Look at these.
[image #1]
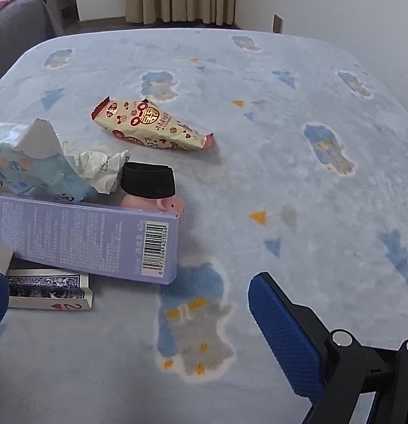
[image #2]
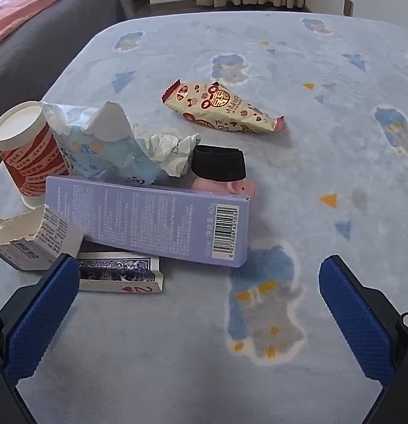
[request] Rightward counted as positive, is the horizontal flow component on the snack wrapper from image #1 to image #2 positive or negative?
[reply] Positive.
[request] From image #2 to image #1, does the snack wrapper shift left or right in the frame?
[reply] Left.
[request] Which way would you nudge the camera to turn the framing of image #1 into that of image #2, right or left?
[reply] Left.
